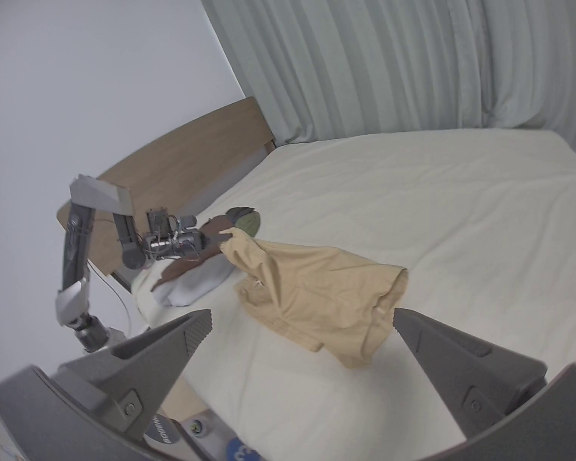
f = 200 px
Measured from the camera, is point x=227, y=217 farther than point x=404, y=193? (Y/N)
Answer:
Y
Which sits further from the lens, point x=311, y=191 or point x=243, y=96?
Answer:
Point x=243, y=96
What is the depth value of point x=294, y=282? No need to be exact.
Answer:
480 millimetres
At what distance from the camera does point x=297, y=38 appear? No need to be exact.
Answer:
895 millimetres
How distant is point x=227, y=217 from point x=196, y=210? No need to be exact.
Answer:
450 millimetres
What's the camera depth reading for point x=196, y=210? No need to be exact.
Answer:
1158 millimetres
